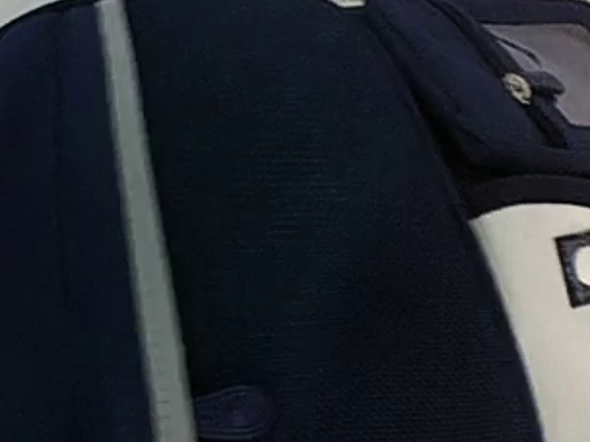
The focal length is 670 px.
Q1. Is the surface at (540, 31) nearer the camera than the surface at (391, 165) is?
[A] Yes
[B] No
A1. B

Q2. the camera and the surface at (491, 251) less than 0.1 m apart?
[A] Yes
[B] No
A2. B

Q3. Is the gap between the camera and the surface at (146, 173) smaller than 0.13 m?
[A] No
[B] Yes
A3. A

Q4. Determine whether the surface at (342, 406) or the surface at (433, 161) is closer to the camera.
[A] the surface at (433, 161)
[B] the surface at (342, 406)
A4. B

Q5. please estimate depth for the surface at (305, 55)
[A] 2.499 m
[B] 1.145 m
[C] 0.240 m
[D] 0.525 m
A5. C

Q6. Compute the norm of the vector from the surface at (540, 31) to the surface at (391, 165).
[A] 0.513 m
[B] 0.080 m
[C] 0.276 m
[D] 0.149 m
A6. D

